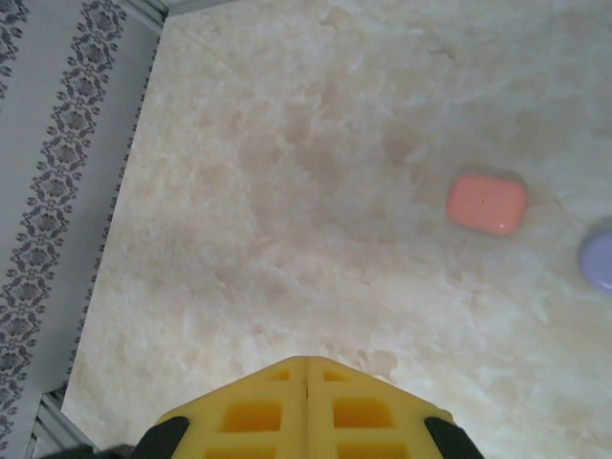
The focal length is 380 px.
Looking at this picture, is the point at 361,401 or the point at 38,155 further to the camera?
the point at 38,155

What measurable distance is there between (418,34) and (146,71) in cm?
54.9

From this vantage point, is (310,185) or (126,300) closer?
(310,185)

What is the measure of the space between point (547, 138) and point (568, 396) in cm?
20.2

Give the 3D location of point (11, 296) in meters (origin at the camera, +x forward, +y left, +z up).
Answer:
(0.605, 0.479, -0.103)

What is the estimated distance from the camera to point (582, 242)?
0.285 m

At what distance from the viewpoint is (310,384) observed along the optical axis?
0.245 feet

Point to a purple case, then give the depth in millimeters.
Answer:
[600,261], 263 millimeters

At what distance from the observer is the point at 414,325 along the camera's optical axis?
0.342 meters

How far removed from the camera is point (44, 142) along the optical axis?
0.605 metres

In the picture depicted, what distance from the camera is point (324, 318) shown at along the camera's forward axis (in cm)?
39.3

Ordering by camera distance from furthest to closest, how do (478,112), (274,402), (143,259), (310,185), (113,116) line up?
(113,116) → (143,259) → (310,185) → (478,112) → (274,402)

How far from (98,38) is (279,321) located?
58.7 cm

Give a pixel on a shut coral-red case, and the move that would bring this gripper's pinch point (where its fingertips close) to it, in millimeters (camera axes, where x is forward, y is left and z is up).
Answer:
(487, 203), offset (215, -148, 60)

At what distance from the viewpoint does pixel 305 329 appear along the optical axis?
0.403 m

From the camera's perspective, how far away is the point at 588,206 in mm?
287

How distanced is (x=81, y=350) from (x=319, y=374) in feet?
2.260

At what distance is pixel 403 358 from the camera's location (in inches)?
13.50

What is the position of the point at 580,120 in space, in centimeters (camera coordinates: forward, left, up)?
(29.9, -22.1, 9.1)
